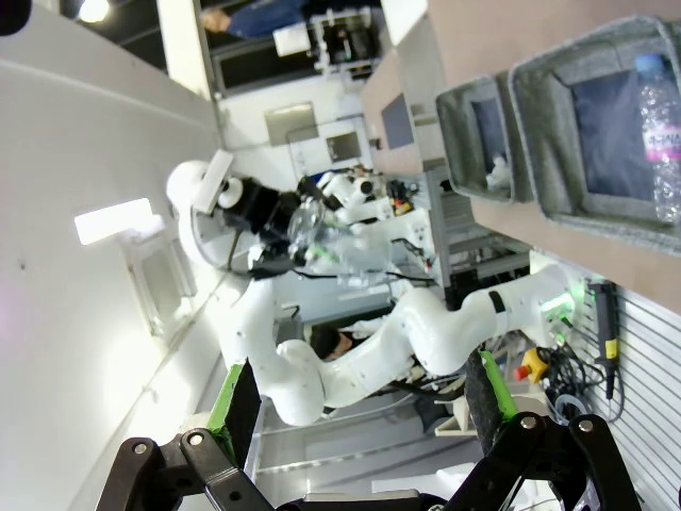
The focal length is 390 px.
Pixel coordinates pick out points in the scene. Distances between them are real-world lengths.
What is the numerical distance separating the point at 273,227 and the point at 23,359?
1749 millimetres

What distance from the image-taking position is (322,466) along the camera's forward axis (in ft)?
10.784

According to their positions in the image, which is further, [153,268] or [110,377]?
[153,268]

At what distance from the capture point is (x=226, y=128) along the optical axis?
5.656 metres

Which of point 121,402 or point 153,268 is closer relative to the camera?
point 121,402

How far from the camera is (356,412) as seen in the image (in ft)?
13.223

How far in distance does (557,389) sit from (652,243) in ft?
2.415

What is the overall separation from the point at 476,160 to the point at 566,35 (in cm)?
42.2

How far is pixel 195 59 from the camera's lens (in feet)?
15.633

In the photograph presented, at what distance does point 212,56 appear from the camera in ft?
17.432

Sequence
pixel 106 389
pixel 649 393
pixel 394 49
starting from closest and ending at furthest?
pixel 649 393, pixel 394 49, pixel 106 389

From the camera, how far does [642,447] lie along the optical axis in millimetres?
557

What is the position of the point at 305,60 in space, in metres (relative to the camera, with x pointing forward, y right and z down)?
(5.414, -0.517, -3.142)

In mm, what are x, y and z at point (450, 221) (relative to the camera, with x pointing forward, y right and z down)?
(2015, 589, -231)

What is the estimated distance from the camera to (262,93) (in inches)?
218.08

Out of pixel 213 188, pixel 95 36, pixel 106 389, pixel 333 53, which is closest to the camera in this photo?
pixel 213 188

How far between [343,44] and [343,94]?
1.222 m

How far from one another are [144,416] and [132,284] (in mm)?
951

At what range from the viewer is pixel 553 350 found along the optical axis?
887mm

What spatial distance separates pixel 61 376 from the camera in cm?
162.2

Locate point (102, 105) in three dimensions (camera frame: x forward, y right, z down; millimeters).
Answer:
(2533, -1890, -1272)

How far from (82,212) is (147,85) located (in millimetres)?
1982

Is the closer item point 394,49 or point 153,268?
point 394,49
